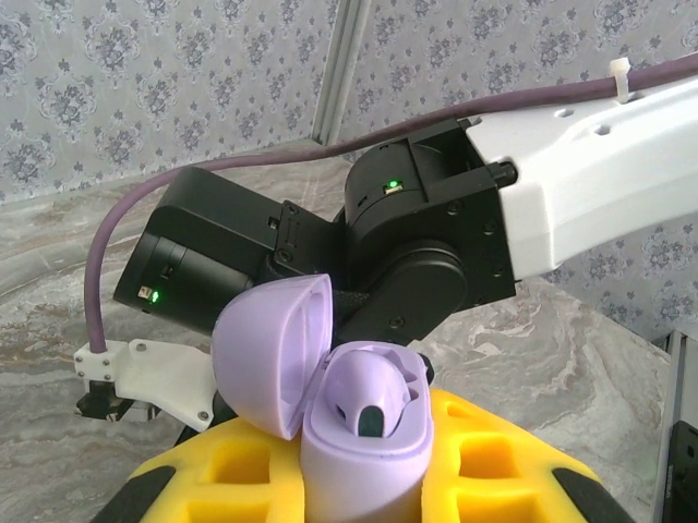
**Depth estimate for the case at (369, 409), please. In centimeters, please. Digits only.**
6.0

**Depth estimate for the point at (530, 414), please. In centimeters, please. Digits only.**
45.1

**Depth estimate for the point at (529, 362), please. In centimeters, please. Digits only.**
51.6

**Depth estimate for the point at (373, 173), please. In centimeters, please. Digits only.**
19.2

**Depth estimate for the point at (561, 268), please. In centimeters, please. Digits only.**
73.2

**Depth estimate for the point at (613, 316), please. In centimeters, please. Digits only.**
70.7

